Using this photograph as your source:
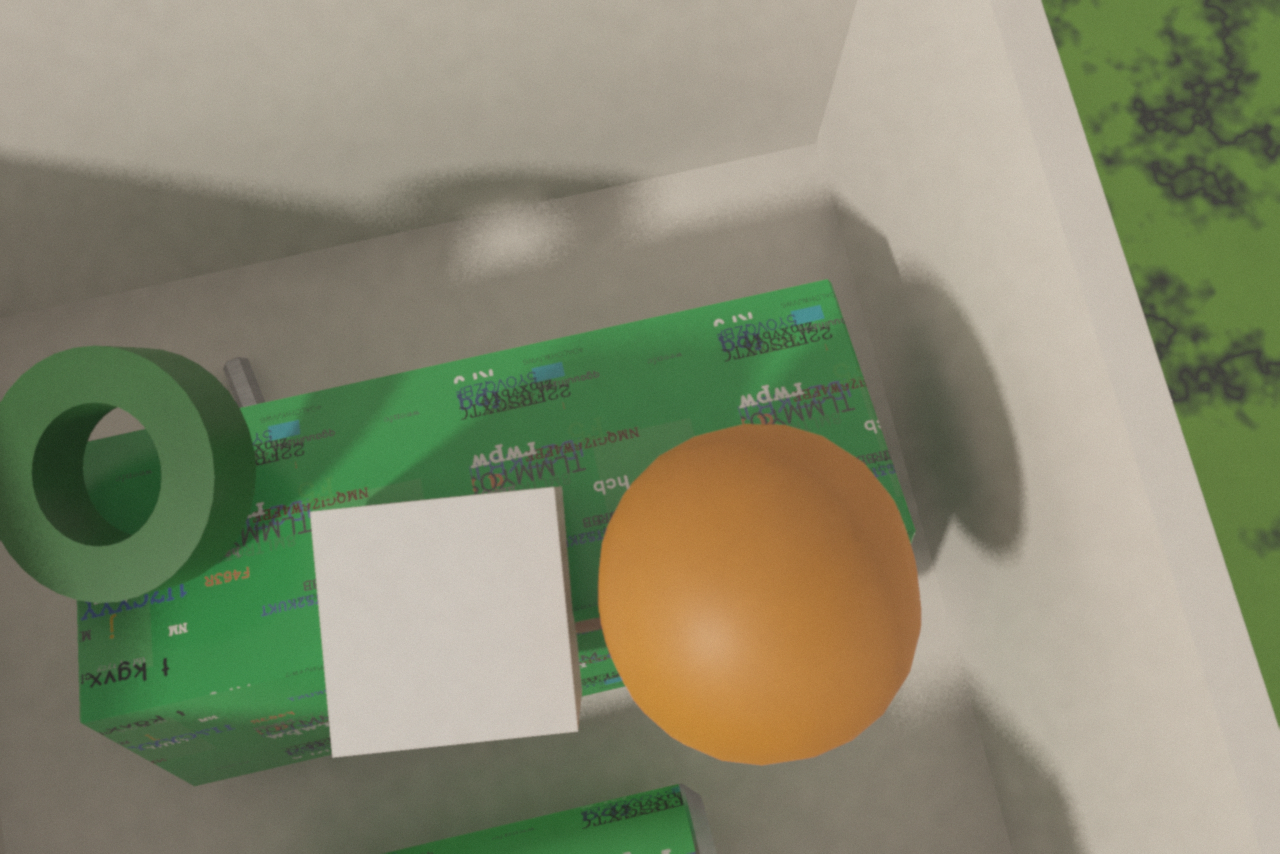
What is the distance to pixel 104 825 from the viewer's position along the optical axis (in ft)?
1.247

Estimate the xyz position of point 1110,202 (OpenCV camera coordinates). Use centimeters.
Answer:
(15.1, -7.2, 42.5)

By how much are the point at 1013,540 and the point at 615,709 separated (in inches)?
5.25

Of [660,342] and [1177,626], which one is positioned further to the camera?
[660,342]

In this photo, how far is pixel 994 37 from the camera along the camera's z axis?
25.4cm

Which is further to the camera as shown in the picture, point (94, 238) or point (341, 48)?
point (94, 238)

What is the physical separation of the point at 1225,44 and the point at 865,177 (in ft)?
0.510

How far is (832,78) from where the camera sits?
0.383 metres

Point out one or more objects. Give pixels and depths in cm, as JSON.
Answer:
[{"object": "cube", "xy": [446, 621], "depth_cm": 26.7}]

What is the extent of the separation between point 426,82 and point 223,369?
4.92 inches

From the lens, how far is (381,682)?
0.266 m

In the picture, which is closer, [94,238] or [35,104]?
[35,104]

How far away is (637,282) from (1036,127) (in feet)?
0.608

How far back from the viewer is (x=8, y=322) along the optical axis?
1.357 feet

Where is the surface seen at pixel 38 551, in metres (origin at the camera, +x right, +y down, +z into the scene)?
(-0.135, 0.028, 0.296)

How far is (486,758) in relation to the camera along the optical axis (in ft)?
1.258

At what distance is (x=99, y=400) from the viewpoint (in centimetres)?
29.2

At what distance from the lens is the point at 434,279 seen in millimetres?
416
